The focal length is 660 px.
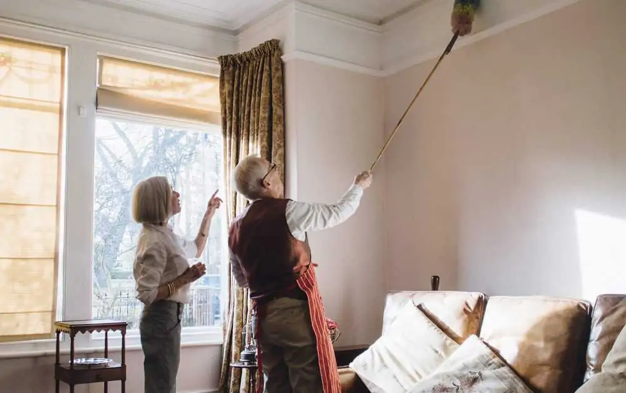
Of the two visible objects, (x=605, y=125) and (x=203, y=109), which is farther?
(x=203, y=109)

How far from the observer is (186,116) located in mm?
4574

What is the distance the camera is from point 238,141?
4.54m

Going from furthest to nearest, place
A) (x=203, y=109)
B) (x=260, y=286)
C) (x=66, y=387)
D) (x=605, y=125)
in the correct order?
1. (x=203, y=109)
2. (x=66, y=387)
3. (x=605, y=125)
4. (x=260, y=286)

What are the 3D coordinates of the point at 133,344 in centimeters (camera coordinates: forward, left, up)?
(417, 113, -93)

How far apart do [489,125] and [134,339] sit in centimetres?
256

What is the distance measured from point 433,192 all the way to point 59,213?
2.33m

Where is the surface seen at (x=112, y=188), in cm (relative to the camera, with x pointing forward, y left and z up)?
(432, 131, 5)

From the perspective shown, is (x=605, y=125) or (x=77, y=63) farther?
(x=77, y=63)

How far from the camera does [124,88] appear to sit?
435cm

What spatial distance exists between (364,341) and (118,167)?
2.01 meters

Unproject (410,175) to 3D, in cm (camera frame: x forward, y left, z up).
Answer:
(445, -65, 14)

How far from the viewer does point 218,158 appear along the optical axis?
4.75 m

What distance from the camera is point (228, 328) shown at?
14.4 ft

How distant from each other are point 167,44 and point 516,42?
228 centimetres

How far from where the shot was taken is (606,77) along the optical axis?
329 cm

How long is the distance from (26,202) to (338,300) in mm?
2023

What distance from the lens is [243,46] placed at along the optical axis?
4.77m

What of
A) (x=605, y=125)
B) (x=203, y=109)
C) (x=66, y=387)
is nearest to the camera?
(x=605, y=125)

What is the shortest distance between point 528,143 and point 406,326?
1217mm

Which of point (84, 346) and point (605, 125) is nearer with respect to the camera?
point (605, 125)

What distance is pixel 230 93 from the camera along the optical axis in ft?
15.1

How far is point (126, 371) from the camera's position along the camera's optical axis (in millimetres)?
4086
